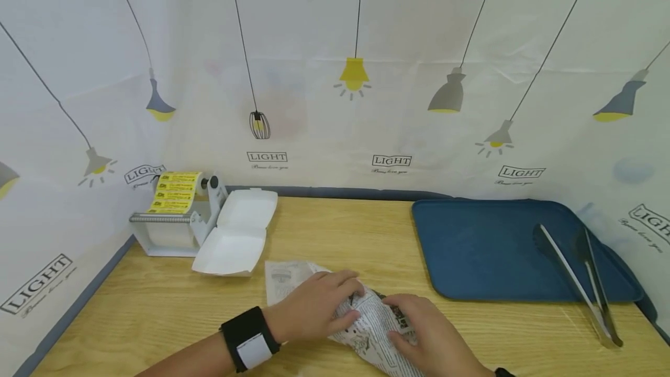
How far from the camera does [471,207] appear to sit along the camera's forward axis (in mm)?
648

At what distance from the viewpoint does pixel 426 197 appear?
67.4 cm

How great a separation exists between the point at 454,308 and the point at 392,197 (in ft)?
1.013

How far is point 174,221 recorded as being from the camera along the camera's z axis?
1.654 feet

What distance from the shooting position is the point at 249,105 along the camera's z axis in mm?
522

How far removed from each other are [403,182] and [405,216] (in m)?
0.095

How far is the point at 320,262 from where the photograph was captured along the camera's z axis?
20.87 inches

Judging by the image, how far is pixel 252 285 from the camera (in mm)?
510

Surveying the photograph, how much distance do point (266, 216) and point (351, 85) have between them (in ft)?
1.167

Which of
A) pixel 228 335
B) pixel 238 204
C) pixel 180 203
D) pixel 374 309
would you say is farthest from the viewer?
pixel 238 204

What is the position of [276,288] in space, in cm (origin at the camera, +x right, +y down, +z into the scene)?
(-10.4, 19.7, 46.8)

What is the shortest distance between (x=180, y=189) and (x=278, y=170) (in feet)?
0.709

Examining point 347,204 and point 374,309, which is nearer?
point 374,309

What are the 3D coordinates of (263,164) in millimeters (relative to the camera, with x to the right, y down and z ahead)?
(-173, -65, 639)

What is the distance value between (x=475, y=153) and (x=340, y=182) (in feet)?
1.038

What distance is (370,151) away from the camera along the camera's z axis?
23.76 inches

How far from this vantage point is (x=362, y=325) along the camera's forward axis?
15.45 inches

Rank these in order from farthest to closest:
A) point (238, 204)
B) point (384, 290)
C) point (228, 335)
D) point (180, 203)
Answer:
point (238, 204)
point (180, 203)
point (384, 290)
point (228, 335)

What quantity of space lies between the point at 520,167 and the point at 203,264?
0.694 metres

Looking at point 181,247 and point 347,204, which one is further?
point 347,204

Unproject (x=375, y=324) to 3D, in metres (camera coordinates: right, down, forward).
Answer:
(0.063, 0.228, 0.396)

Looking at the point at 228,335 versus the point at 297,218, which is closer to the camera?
the point at 228,335

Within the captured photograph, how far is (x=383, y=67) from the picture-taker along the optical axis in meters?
0.467
